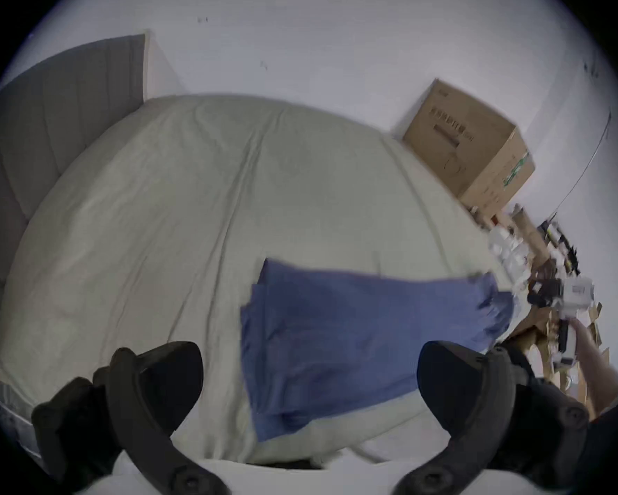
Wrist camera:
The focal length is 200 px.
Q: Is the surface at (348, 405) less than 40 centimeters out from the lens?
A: yes
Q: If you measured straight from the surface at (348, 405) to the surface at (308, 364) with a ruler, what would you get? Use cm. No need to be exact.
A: about 8 centimeters
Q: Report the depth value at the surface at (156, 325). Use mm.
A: about 176 millimeters
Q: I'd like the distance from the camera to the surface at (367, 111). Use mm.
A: about 911 millimeters
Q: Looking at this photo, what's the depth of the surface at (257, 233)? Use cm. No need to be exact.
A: about 31 centimeters
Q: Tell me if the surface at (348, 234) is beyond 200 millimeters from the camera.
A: yes
